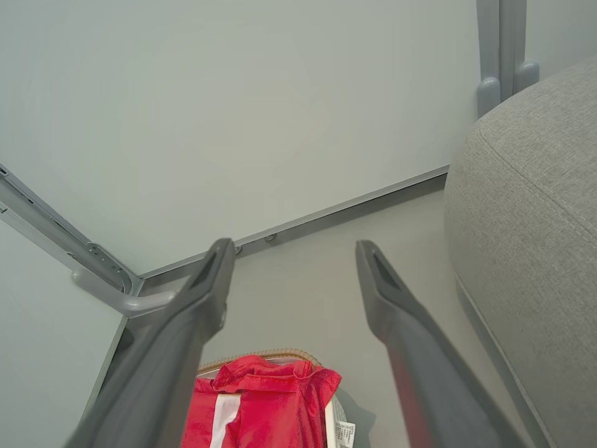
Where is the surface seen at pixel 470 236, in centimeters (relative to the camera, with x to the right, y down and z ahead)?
(18.5, 1.4, 33.5)

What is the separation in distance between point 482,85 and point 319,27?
31.2 centimetres

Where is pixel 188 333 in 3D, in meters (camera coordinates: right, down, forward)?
(-0.027, 0.027, 0.074)

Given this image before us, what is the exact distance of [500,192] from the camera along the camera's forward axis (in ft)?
0.930

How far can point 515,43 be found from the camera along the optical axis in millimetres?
518

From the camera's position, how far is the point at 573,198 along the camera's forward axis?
22.5 cm

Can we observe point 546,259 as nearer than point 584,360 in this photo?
No

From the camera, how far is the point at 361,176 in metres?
0.676

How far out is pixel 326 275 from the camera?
694 millimetres

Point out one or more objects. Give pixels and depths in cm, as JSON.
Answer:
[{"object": "clothing", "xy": [259, 397], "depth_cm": 41.9}]

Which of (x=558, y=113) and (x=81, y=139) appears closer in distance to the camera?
(x=558, y=113)

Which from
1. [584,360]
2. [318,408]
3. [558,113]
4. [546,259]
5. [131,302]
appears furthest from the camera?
[131,302]

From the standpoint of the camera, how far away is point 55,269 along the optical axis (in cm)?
62.1

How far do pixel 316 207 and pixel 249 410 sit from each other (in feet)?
1.455

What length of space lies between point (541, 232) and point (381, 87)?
40.6 cm

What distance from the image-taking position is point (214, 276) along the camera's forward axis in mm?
90

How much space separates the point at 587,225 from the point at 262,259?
0.684 metres

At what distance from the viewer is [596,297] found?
19.7cm
